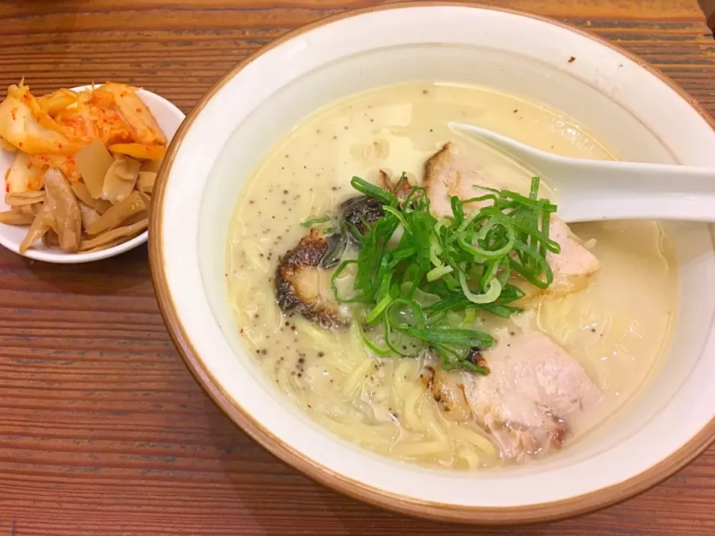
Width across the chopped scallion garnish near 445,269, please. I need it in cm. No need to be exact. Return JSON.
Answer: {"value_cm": 8}
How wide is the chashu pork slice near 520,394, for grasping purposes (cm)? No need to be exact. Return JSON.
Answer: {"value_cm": 4}
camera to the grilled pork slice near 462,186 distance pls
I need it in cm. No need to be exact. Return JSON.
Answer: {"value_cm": 30}
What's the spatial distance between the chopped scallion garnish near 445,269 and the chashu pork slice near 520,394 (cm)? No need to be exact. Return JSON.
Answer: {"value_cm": 5}
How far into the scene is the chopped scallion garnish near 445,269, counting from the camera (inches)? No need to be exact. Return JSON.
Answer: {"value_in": 10}
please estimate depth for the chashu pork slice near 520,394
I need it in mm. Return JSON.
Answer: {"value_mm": 266}
